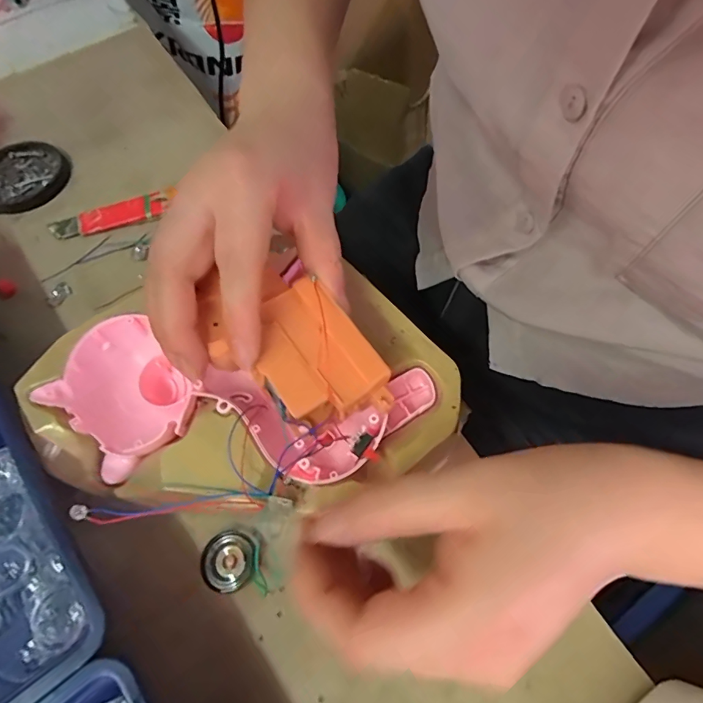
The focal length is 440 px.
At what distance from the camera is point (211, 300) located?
0.193 meters

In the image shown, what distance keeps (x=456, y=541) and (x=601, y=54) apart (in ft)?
0.541

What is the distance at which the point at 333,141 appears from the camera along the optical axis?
0.219m

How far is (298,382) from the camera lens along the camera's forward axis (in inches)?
6.94

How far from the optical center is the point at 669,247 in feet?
0.546

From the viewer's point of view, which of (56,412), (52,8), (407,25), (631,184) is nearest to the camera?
(631,184)

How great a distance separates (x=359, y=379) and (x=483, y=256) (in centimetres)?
11.8

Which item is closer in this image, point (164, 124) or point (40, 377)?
point (40, 377)

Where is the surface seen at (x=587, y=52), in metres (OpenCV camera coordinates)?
(0.079, -0.101, 0.149)

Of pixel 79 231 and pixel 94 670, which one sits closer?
pixel 94 670

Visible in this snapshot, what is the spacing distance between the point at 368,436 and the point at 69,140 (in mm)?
370

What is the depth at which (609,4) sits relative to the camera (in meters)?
0.139

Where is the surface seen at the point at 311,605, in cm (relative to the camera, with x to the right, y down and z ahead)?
(-1.2, 7.8, 13.6)

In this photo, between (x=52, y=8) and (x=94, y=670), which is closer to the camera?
(x=94, y=670)

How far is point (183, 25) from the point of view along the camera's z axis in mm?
654

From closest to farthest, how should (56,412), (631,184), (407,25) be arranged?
(631,184)
(56,412)
(407,25)

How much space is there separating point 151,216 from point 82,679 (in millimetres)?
277

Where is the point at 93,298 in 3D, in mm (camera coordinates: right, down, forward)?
(-176, -37, 302)

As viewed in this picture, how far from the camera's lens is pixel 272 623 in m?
0.214

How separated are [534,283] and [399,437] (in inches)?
4.45

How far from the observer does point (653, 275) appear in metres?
0.183

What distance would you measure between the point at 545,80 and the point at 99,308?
284 millimetres

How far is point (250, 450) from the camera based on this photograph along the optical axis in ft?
0.654
